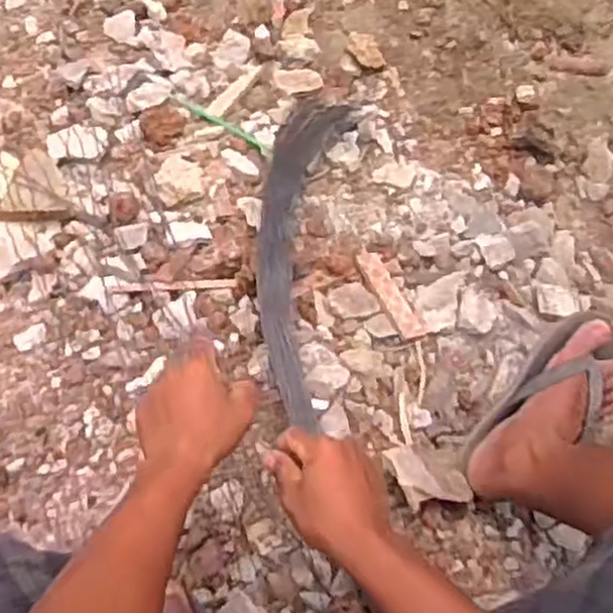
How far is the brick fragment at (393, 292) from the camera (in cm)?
104.1
